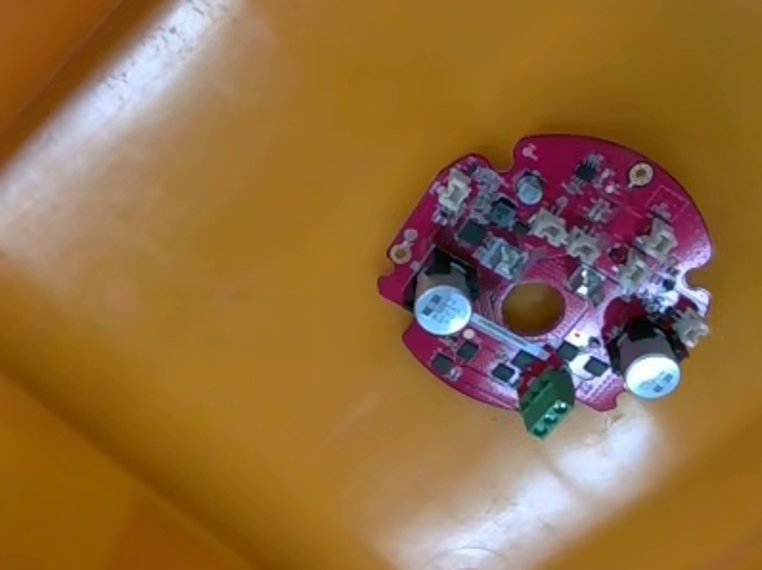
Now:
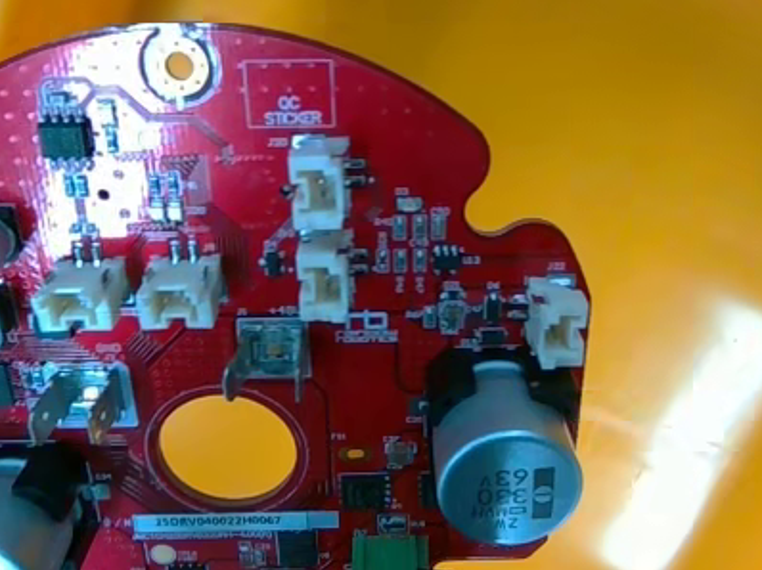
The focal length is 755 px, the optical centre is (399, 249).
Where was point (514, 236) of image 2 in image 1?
moved
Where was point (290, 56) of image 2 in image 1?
moved
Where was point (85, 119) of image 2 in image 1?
moved
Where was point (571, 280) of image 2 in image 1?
moved
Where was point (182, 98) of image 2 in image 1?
moved
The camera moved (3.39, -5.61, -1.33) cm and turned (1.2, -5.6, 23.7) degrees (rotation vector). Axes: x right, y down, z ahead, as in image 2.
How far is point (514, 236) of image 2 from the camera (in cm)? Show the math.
In image 1: it moved, so can't triangulate
Depth ~ 10.3 cm
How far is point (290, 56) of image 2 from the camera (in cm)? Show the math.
In image 1: it moved, so can't triangulate
Depth ~ 9.2 cm
